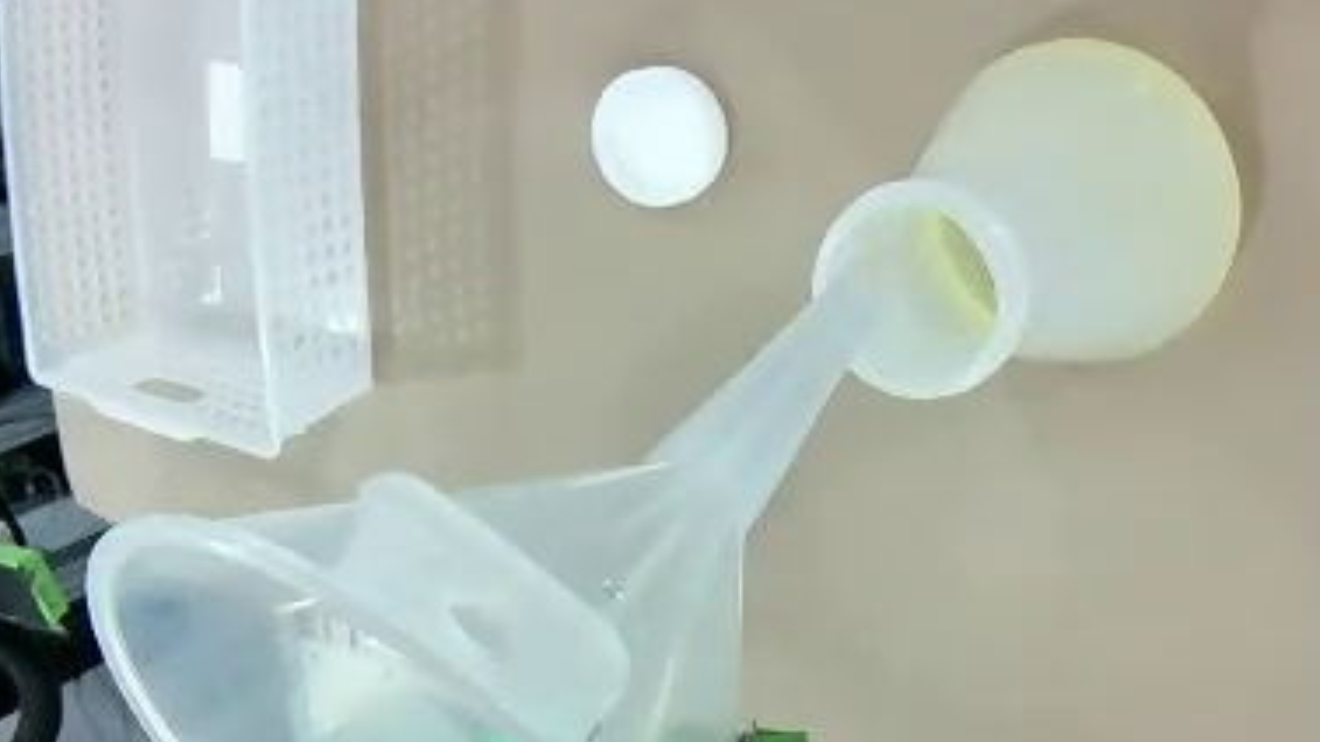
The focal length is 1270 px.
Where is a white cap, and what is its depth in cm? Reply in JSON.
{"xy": [660, 120], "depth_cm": 46.3}
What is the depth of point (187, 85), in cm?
60.3
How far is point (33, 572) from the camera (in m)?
0.317
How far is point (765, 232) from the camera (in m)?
0.465
